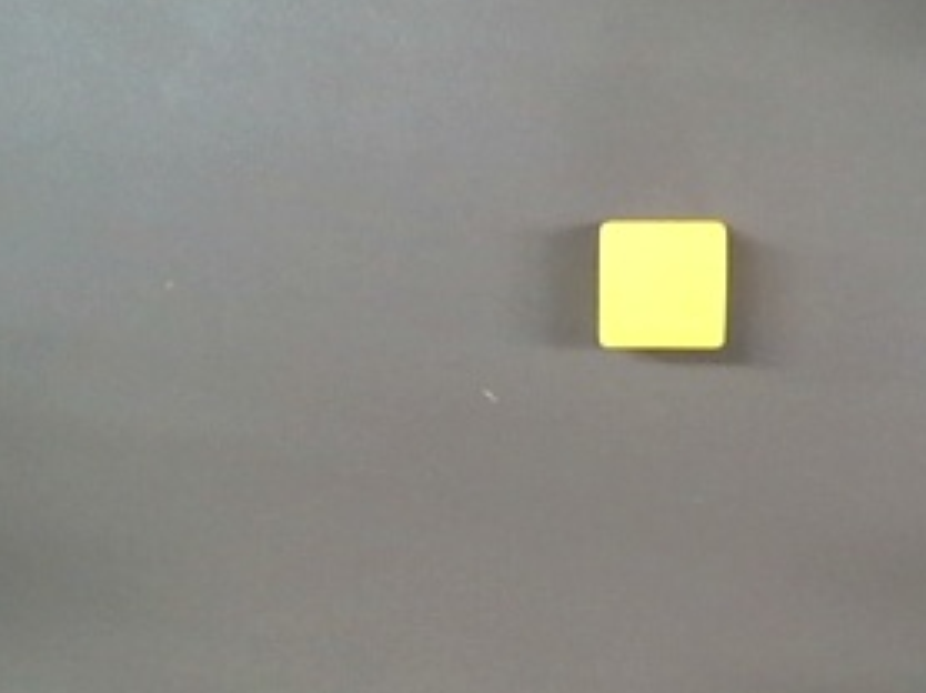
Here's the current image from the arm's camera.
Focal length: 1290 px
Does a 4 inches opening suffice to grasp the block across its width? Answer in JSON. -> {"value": true}
